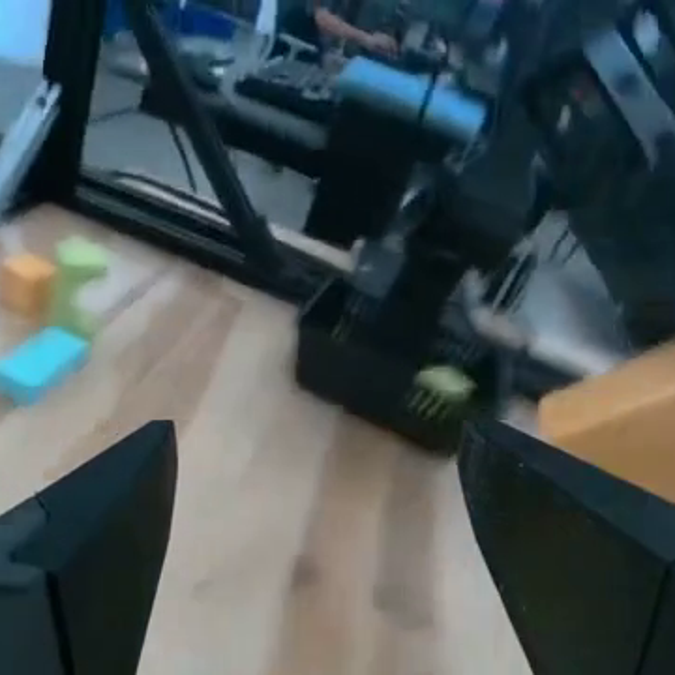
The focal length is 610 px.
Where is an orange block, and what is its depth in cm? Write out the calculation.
Pixel: (25, 272)
Endpoints: (17, 312), (31, 256)
Size in the image = √((31 − 17)² + (312 − 256)²) = 58 px
True size ≈ 4.0 cm
Depth = focal length × true size ÷ size in the image = 610 × 4.0 ÷ 58 = 42.1 cm
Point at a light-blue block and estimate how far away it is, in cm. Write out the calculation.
Pixel: (30, 372)
Endpoints: (0, 393), (76, 335)
Size in the image = √((76 − 0)² + (393 − 335)²) = 96 px
True size ≈ 6.1 cm
Depth = focal length × true size ÷ size in the image = 610 × 6.1 ÷ 96 = 38.8 cm
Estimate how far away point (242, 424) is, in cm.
39.4
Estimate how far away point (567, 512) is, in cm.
7.3
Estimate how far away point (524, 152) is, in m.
0.45
